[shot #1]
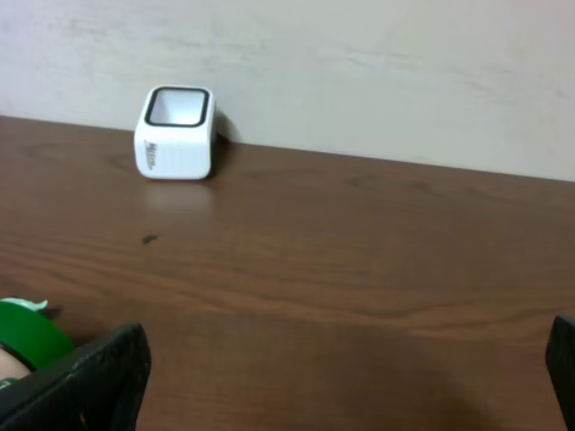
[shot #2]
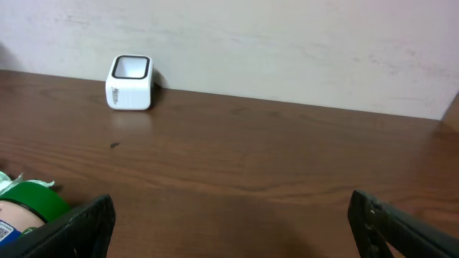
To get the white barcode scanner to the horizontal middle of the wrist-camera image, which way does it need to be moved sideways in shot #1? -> Right
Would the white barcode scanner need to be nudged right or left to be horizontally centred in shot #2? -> Right
